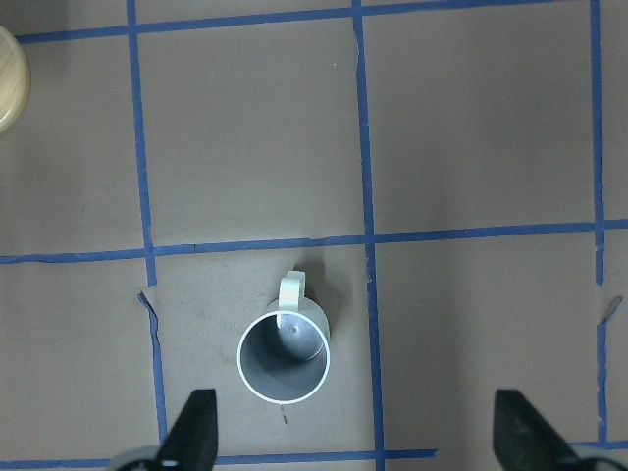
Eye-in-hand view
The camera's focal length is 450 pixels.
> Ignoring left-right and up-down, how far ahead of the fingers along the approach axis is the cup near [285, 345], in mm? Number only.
326
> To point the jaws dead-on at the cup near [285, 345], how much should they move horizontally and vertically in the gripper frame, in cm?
left: 4.9 / down: 9.8
